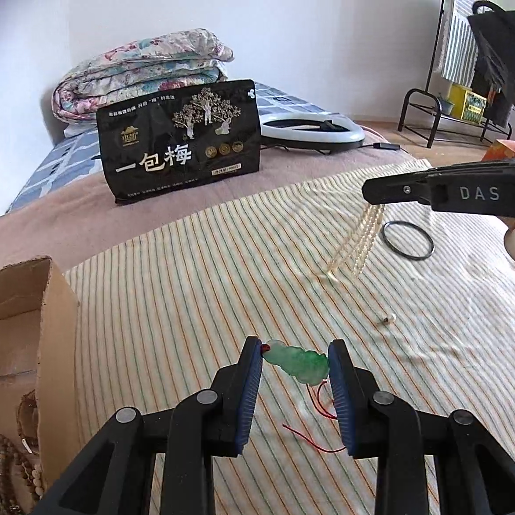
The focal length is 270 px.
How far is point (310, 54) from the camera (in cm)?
128.9
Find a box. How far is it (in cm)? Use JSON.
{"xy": [468, 106], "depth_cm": 148.4}
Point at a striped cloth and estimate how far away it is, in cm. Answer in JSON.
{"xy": [170, 304], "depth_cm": 22.9}
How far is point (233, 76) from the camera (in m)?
1.231
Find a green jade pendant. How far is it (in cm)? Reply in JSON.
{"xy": [304, 366], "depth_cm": 11.8}
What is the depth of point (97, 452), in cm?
4.5
